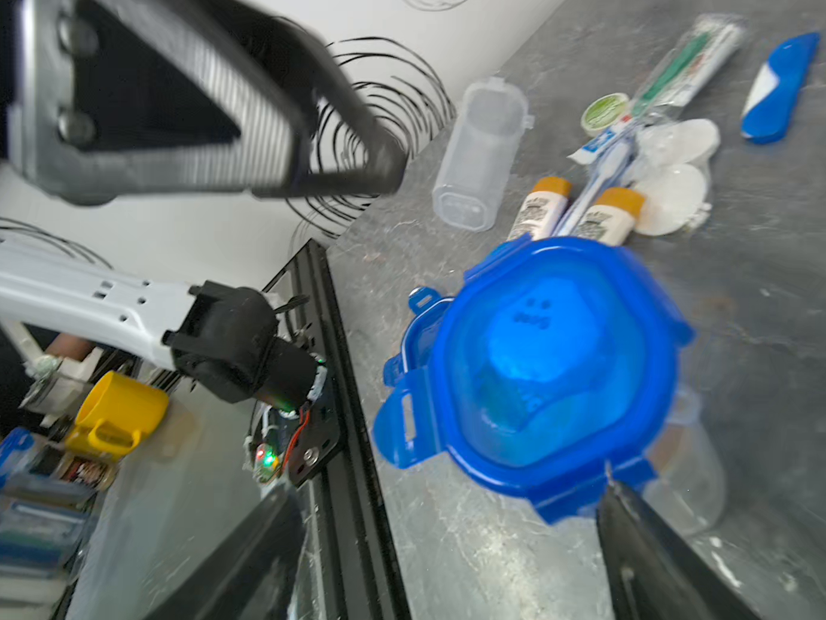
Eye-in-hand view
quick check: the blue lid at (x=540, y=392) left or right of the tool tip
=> From what I can see, right.
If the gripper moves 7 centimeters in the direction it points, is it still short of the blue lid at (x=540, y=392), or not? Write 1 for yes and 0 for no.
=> 0
